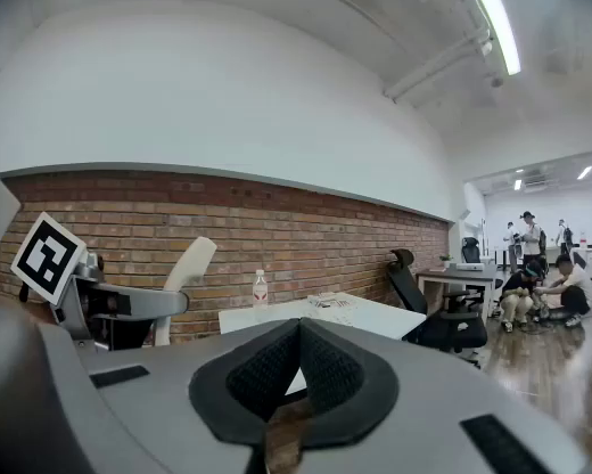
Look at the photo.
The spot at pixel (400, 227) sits 1575 millimeters from the camera.
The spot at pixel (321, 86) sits 1055 millimeters from the camera.
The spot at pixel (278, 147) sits 861 millimeters from the camera.
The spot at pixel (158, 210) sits 709 millimeters from the camera.
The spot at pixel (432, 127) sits 2155 millimeters from the camera.
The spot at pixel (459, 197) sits 2158 millimeters from the camera.
